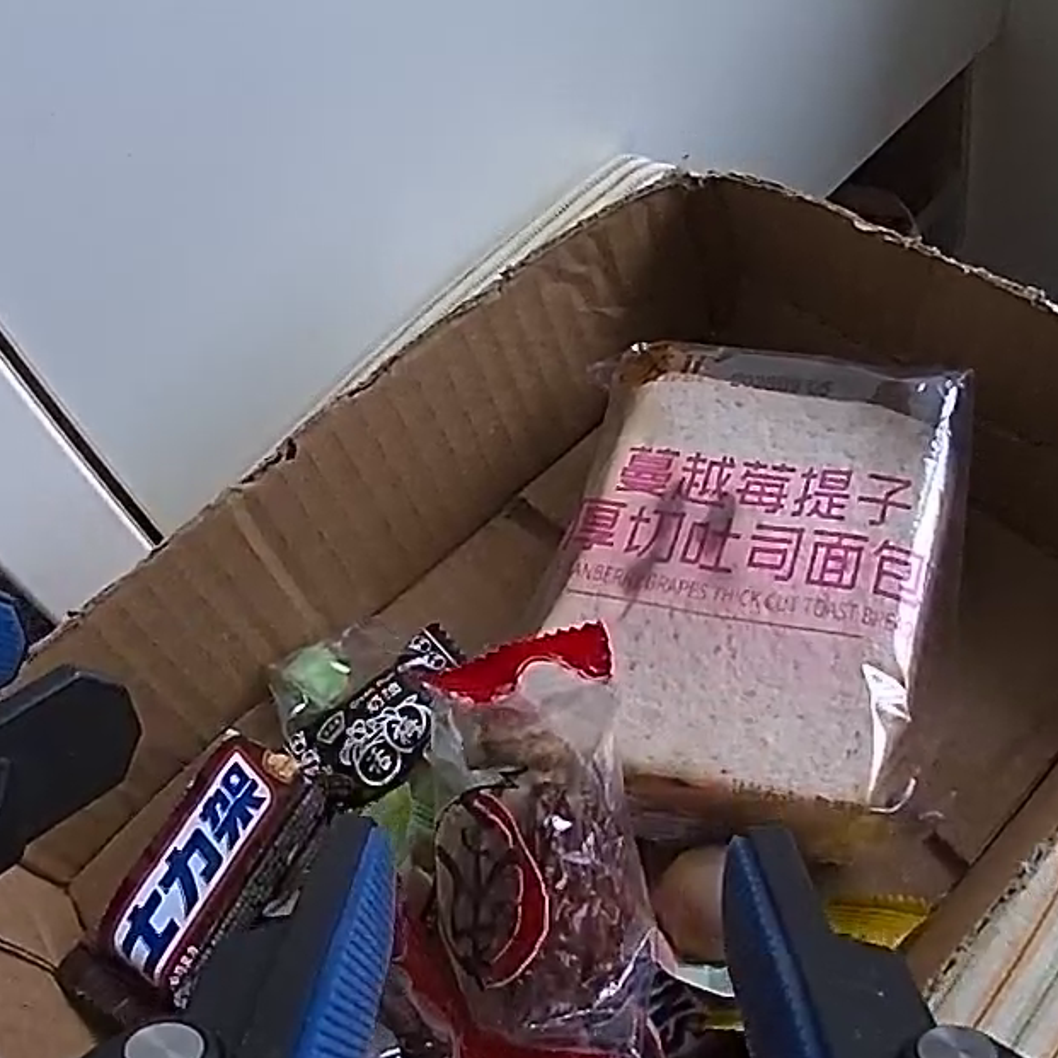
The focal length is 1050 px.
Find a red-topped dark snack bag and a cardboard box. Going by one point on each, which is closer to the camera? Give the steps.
Red-topped dark snack bag: pixel (537, 881), depth ≈ 16.3 cm
Cardboard box: pixel (423, 498), depth ≈ 26.6 cm
Comparison: 16.3 < 26.6
Closer: red-topped dark snack bag
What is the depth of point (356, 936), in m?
0.098
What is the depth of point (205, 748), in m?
0.257
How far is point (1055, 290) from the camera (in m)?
0.707
